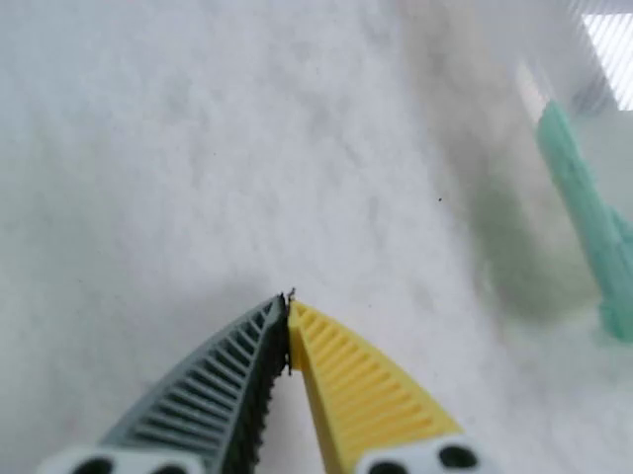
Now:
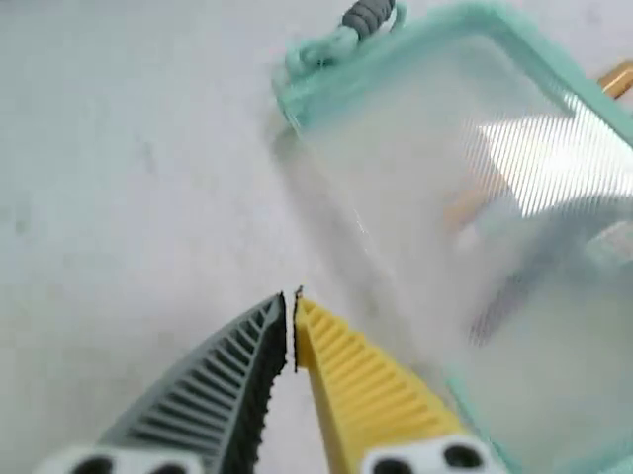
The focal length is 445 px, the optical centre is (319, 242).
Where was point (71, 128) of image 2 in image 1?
out of view
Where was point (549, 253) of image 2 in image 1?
out of view
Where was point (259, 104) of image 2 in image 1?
out of view
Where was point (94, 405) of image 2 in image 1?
[43, 136]
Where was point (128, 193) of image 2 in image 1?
out of view
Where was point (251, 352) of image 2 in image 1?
on the gripper
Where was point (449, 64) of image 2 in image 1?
out of view
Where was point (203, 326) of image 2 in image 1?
[193, 54]
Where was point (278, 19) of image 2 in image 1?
out of view
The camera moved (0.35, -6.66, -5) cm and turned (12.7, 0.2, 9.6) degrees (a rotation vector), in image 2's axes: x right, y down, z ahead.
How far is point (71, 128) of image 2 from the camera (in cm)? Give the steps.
Match in image 1: out of view, so can't triangulate
Estimated depth ≈ 30.2 cm
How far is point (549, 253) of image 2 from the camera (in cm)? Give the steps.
Match in image 1: out of view, so can't triangulate
Estimated depth ≈ 20.4 cm
